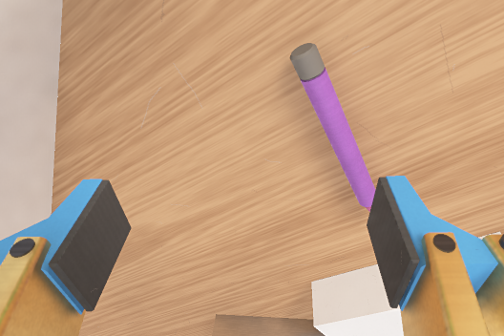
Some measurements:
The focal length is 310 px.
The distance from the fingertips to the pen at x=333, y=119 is 0.053 meters.
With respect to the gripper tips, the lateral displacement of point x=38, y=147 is 0.097 meters to the left.
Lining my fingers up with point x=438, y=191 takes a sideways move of 0.096 meters to the right.
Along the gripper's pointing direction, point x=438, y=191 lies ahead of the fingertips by 0.051 meters.
